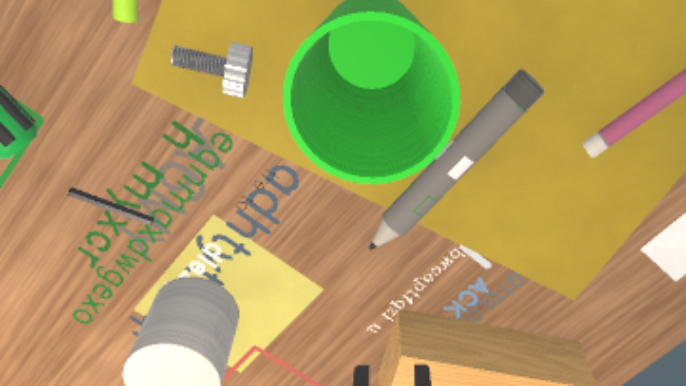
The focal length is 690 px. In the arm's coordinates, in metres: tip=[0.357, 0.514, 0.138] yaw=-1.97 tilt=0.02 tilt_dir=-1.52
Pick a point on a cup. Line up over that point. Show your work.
Cup: pixel (371, 92)
Where the gripper would land: (380, 63)
Error right in the image ≈ -0.005 m
Error up in the image ≈ -0.013 m
Image right, in the arm's axes = (cos(yaw), sin(yaw)) = (cos(-1.97), sin(-1.97)) = (-0.389, -0.921)
Image up, in the arm's axes = (-sin(yaw), cos(yaw)) = (0.921, -0.389)
Move = error right · image right + error up · image up = -0.005 · (-0.389, -0.921) + (-0.013) · (0.921, -0.389) = (-0.010, 0.010) m
Target = tip + move = (0.357, 0.514) + (-0.010, 0.010) = (0.347, 0.524) m
Length of the move = √((-0.010)² + 0.010²) = 0.014 m
Lined up already (within 0.02 m)? 0.014 < 0.02, so yes
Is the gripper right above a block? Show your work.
Block: pixel (487, 381)
Where the gripper would land: (380, 63)
Error right in the image ≈ 0.057 m
Error up in the image ≈ -0.170 m
Image right, in the arm's axes = (cos(yaw), sin(yaw)) = (cos(-1.97), sin(-1.97)) = (-0.389, -0.921)
Image up, in the arm's axes = (-sin(yaw), cos(yaw)) = (0.921, -0.389)
Move = error right · image right + error up · image up = 0.057 · (-0.389, -0.921) + (-0.170) · (0.921, -0.389) = (-0.179, 0.014) m
Target = tip + move = (0.357, 0.514) + (-0.179, 0.014) = (0.178, 0.528) m
Length of the move = √((-0.179)² + 0.014²) = 0.180 m
Lined up (within 0.02 m)? 0.180 ≥ 0.02, so no
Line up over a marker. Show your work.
Marker: pixel (458, 156)
Where the gripper would land: (380, 63)
Error right in the image ≈ 0.038 m
Error up in the image ≈ -0.044 m
Image right, in the arm's axes = (cos(yaw), sin(yaw)) = (cos(-1.97), sin(-1.97)) = (-0.389, -0.921)
Image up, in the arm's axes = (-sin(yaw), cos(yaw)) = (0.921, -0.389)
Move = error right · image right + error up · image up = 0.038 · (-0.389, -0.921) + (-0.044) · (0.921, -0.389) = (-0.055, -0.018) m
Target = tip + move = (0.357, 0.514) + (-0.055, -0.018) = (0.302, 0.496) m
Length of the move = √((-0.055)² + (-0.018)²) = 0.058 m
Lined up already (within 0.02 m)? 0.058 ≥ 0.02, so no
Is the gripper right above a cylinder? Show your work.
Cylinder: pixel (183, 347)
Where the gripper would land: (380, 63)
Error right in the image ≈ -0.104 m
Error up in the image ≈ -0.125 m
Image right, in the arm's axes = (cos(yaw), sin(yaw)) = (cos(-1.97), sin(-1.97)) = (-0.389, -0.921)
Image up, in the arm's axes = (-sin(yaw), cos(yaw)) = (0.921, -0.389)
Move = error right · image right + error up · image up = -0.104 · (-0.389, -0.921) + (-0.125) · (0.921, -0.389) = (-0.075, 0.144) m
Target = tip + move = (0.357, 0.514) + (-0.075, 0.144) = (0.282, 0.658) m
Length of the move = √((-0.075)² + 0.144²) = 0.162 m
Lined up (within 0.02 m)? 0.162 ≥ 0.02, so no
